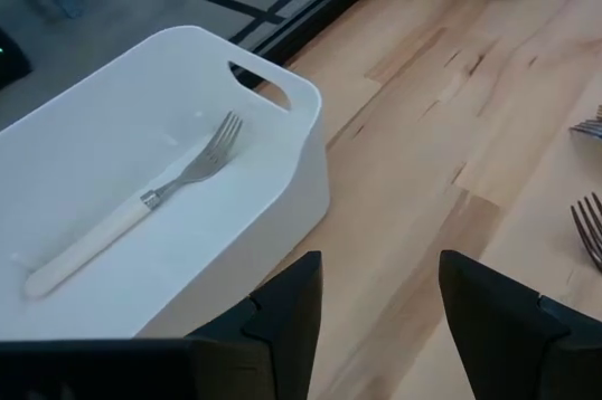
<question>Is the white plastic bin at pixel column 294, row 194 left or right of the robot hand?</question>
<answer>left</answer>
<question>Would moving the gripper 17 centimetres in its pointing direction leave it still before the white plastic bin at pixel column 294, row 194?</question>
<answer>No.</answer>
